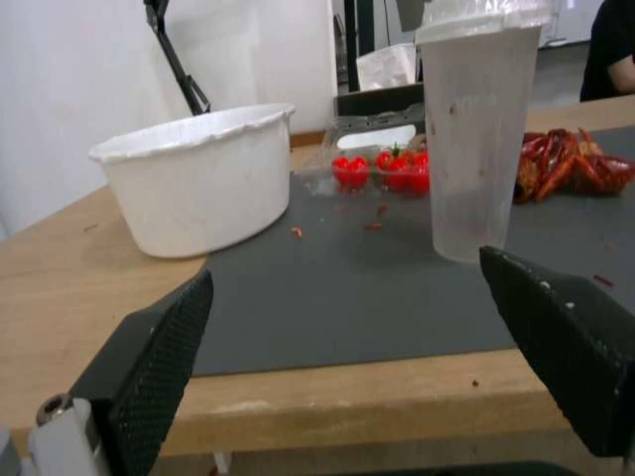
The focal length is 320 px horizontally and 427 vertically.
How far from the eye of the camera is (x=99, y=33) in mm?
703

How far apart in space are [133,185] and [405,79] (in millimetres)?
568

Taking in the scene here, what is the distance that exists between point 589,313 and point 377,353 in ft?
0.446

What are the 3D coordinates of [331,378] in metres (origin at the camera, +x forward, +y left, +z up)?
(0.195, -0.009, -0.062)

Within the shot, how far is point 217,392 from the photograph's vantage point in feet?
0.658

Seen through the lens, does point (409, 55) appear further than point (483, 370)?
Yes

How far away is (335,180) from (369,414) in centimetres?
27.7

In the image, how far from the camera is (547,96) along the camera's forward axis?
2556 millimetres

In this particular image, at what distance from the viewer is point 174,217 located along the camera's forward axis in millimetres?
321

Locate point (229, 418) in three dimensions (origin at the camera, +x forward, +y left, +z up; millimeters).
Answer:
(192, 52, -79)

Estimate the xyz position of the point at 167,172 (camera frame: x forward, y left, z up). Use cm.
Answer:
(29.8, 13.9, 4.9)

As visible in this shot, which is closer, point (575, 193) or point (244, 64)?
point (575, 193)

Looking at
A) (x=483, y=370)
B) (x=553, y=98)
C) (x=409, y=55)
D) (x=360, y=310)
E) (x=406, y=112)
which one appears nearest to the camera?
(x=483, y=370)

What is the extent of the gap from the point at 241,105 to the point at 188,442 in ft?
2.155

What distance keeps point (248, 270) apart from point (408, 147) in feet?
0.949

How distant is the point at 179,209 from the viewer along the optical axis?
1.042 feet

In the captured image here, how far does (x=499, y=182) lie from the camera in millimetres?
236

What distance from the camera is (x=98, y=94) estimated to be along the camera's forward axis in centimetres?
74.3

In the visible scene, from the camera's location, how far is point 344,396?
18.5cm

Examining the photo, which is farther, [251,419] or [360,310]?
[360,310]

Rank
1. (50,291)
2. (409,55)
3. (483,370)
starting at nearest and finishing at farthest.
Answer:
(483,370)
(50,291)
(409,55)

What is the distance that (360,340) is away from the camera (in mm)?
216

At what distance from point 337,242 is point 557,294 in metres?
0.250
